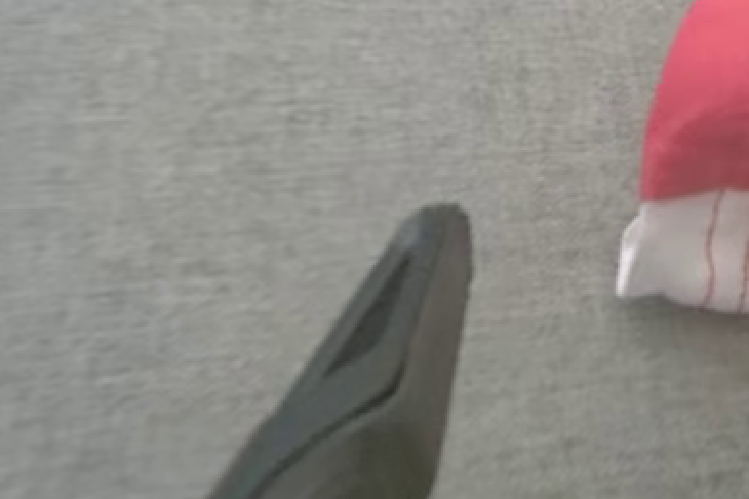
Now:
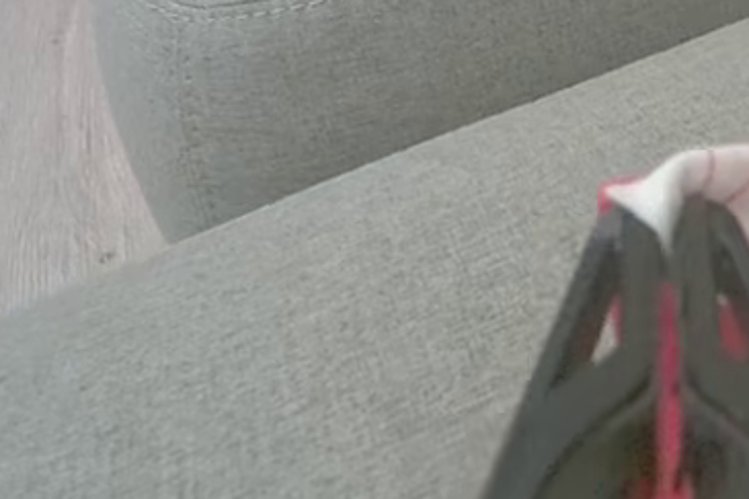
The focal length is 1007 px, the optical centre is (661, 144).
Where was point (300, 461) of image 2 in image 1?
out of view
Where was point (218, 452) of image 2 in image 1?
out of view
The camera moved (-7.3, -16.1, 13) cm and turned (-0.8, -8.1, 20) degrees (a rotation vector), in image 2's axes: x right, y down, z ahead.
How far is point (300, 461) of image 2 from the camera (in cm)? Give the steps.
Match in image 1: out of view, so can't triangulate
Depth by eye ≈ 16.1 cm
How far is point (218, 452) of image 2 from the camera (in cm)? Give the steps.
Match in image 1: out of view, so can't triangulate
Depth by eye ≈ 16.6 cm
